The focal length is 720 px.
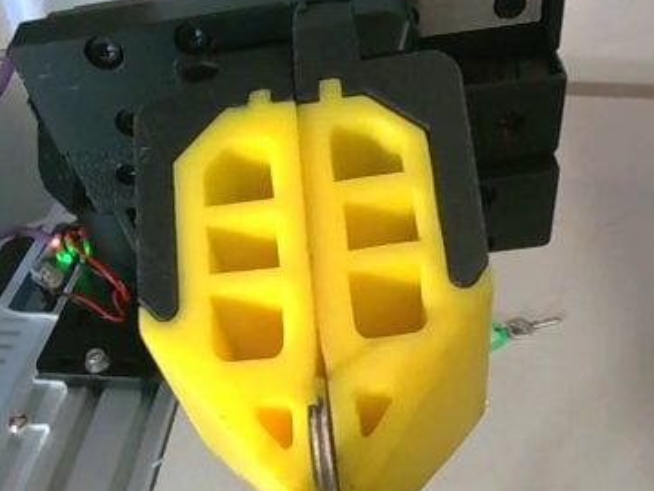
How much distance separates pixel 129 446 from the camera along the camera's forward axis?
14.12 inches

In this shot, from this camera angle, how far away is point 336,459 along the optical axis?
0.297 feet

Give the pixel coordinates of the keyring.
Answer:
(327,477)

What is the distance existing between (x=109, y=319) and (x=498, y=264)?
245mm

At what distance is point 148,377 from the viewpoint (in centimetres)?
38.3

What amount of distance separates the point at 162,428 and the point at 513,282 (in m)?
0.232

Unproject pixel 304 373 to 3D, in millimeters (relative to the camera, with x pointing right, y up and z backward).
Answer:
(-3, -17, -95)

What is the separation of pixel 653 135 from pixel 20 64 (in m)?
0.568

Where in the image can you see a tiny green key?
(502, 337)

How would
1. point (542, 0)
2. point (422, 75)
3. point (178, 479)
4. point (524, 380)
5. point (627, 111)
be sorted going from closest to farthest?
point (422, 75), point (542, 0), point (178, 479), point (524, 380), point (627, 111)

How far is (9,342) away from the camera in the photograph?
41.5 centimetres

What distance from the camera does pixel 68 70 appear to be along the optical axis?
0.425 ft

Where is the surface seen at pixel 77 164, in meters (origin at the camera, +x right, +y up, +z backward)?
(-0.050, 0.016, -0.145)

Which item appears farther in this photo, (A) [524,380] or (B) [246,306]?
(A) [524,380]

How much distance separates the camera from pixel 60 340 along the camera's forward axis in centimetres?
40.5

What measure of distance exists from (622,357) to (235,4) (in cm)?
34.7

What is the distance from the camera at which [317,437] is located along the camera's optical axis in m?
0.090

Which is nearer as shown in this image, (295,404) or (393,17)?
(295,404)

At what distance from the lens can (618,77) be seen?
0.689 meters
